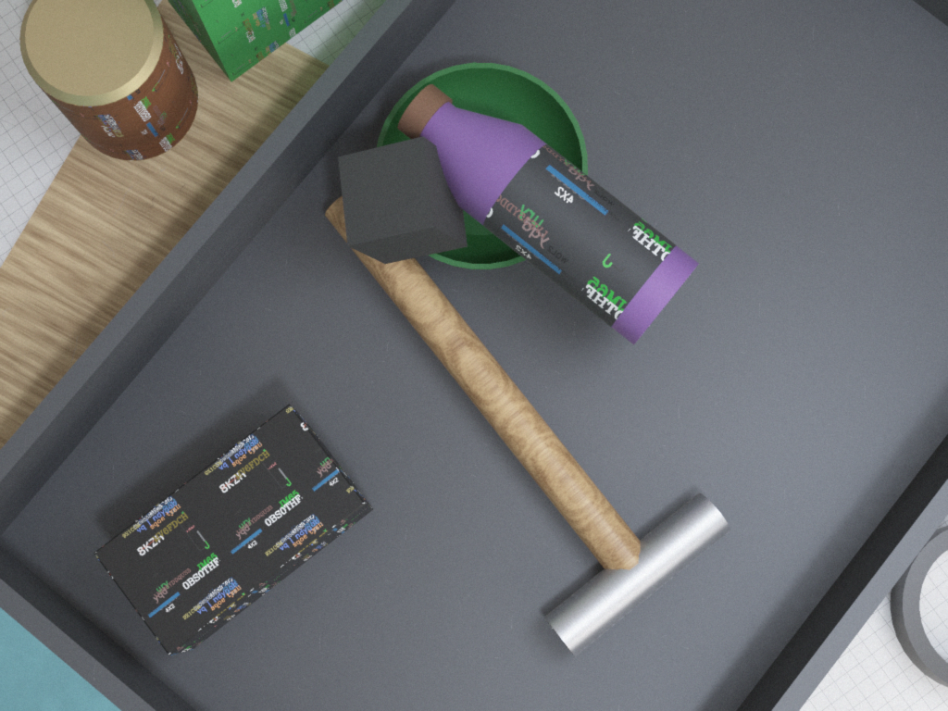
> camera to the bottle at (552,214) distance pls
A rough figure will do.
In this image, the depth of the bottle at (552,214) is roughly 757 millimeters.
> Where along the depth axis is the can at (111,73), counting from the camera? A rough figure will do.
The can at (111,73) sits 760 millimeters from the camera.
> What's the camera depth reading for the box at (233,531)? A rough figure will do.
From the lens, the box at (233,531) is about 765 millimeters away.
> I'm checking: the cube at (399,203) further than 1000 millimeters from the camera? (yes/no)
No
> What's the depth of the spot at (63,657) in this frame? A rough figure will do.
From the lens, the spot at (63,657) is about 752 millimeters away.
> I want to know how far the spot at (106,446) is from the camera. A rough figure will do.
The spot at (106,446) is at a depth of 840 millimeters.
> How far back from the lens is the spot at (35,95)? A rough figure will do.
The spot at (35,95) appears at a camera distance of 875 millimeters.
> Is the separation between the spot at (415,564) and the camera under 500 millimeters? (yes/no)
No
